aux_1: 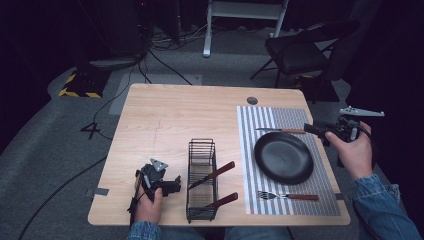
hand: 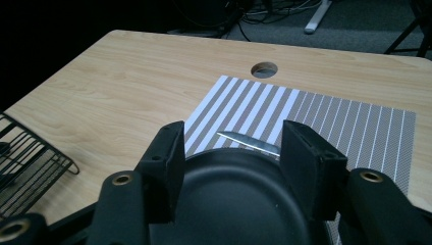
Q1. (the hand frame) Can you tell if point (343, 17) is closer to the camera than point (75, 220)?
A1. No

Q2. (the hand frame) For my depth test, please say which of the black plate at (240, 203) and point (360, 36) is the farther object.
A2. Point (360, 36)

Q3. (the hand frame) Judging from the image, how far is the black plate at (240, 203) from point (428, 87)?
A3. Around 12.4 in

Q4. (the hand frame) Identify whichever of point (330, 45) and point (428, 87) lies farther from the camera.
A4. Point (330, 45)

